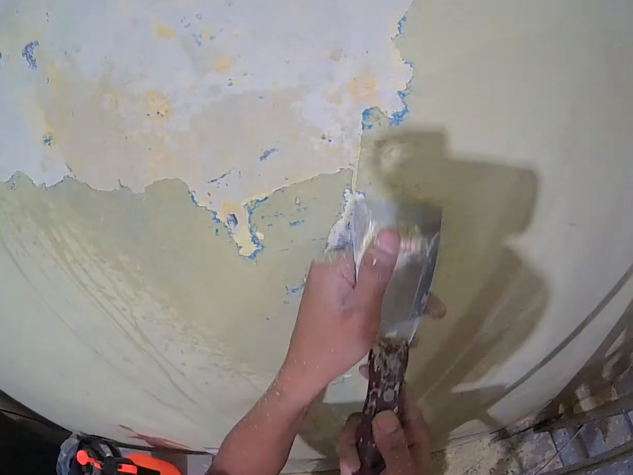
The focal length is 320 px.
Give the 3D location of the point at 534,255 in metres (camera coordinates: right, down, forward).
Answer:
(0.219, 0.017, 0.268)

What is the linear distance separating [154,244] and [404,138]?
191 millimetres

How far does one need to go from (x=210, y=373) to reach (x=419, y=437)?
28.1 cm

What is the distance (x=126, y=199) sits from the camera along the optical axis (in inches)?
7.54

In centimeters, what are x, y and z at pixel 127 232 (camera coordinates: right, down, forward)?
(-14.3, -0.5, 21.2)

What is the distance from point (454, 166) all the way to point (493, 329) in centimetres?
27.2

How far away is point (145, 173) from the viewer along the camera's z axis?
0.592 feet

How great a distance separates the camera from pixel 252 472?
25.2 centimetres

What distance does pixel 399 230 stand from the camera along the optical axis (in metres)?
0.209

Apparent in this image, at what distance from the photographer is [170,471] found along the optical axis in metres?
0.589

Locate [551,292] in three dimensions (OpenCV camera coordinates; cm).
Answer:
(29.6, 6.7, 31.9)

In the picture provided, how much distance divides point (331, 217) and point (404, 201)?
50 millimetres

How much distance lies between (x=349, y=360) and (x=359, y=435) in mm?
66

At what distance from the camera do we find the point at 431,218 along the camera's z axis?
21.1cm

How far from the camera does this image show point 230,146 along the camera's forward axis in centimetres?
17.7

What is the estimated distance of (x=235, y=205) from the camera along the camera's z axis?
204 mm

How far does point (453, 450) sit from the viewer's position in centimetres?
108.9
